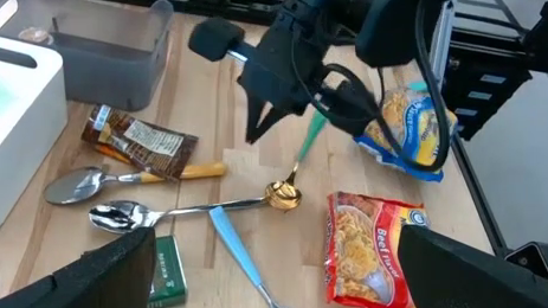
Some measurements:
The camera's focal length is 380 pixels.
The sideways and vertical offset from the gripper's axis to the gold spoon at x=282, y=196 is 1.2 inches to the right and 4.3 inches down.
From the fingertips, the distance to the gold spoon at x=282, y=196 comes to 12.2 inches.
